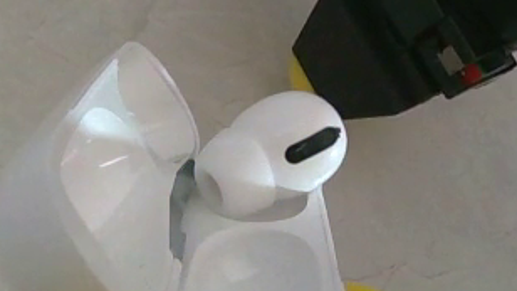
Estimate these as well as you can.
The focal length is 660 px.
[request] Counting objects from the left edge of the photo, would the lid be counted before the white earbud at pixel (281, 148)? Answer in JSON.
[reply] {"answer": "yes"}
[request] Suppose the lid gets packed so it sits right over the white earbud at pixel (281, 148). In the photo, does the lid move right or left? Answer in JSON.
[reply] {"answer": "right"}
